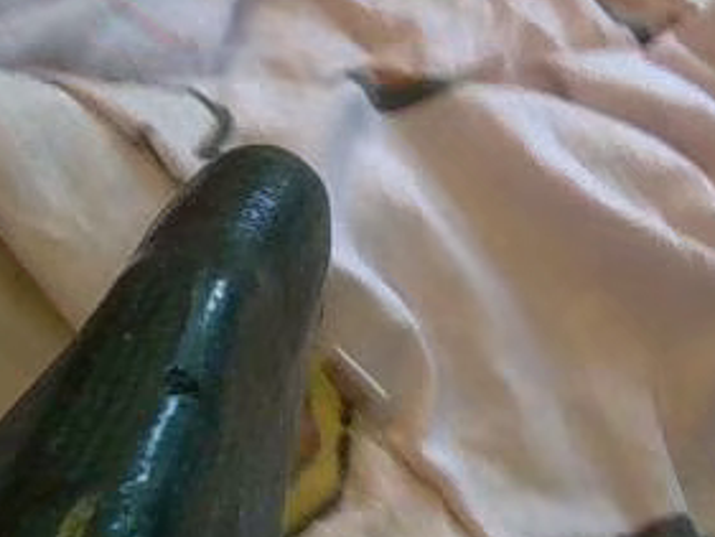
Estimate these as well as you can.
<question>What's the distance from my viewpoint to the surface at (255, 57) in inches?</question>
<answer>It's about 17.3 inches away.</answer>
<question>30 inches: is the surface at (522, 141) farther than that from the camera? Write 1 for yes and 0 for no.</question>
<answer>0</answer>
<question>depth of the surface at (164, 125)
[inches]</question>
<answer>Close to 11.5 inches.</answer>
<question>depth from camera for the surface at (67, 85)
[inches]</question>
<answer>About 11.6 inches.</answer>
